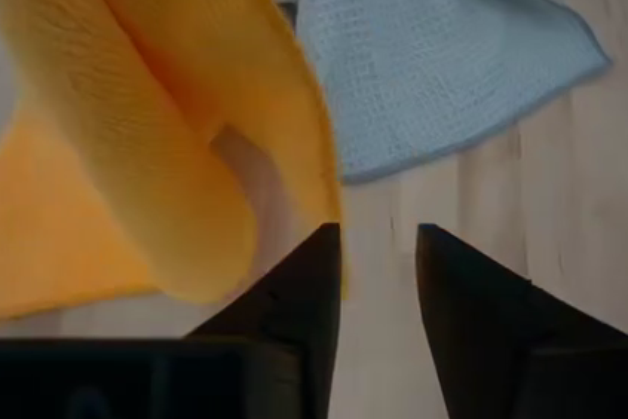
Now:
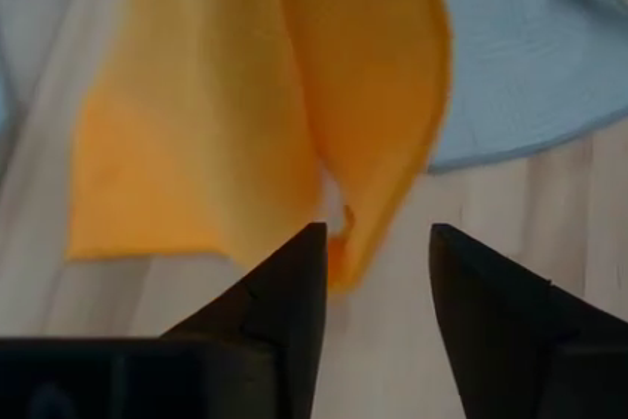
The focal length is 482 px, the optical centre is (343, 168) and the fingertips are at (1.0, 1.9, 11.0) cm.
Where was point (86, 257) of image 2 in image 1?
out of view
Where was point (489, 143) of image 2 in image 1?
[415, 145]
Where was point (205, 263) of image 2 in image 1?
[135, 303]
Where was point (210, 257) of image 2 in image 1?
[139, 296]
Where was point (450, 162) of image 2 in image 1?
[375, 171]
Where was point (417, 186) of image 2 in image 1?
[345, 199]
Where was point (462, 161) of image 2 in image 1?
[388, 167]
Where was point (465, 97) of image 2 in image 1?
[385, 101]
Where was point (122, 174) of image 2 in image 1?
[25, 222]
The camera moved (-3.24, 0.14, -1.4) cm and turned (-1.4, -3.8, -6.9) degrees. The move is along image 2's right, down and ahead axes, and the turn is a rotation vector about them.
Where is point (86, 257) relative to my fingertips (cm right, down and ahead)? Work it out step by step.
Match in image 1: out of view, so can't triangulate
Estimated depth ≈ 30.1 cm
Right of the camera ≈ -16.2 cm
Down from the camera ≈ 5.6 cm
From the fingertips = (right, down, depth) − fingertips = (-16.2, 5.6, 30.1) − (1.0, 1.9, 11.0) = (-17.2, 3.7, 19.1) cm
Between the fingers? no
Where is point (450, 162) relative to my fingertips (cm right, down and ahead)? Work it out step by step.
Match in image 1: (375, 171)
Lens distortion: small
With the camera's turn undone = (375, 171) rotated by (1.4, 3.8, 6.9) degrees = (407, 165)
Disparity in x = 407 − 450 = -43 px
Pixels from centre = 407 − 343 = 64 px
Depth = (focal length × move right − pixels from centre × move ahead) ÷ disparity = (482 × (-3.24) − 64 × (-1.4)) ÷ (-43) = (-1561.68 − (-89.6)) ÷ (-43) = -1472.08 ÷ (-43) = 34.2 cm
Right of the camera = (x − centre x) × depth ÷ focal length = (450 − 343) × 34.2 ÷ 482 = 7.6 cm
Down from the camera = (y − centre y) × depth ÷ focal length = (162 − 168) × 34.2 ÷ 482 = -0.4 cm
From the fingertips = (right, down, depth) − fingertips = (7.6, -0.4, 34.2) − (1.0, 1.9, 11.0) = (6.6, -2.3, 23.2) cm
Between the fingers? no
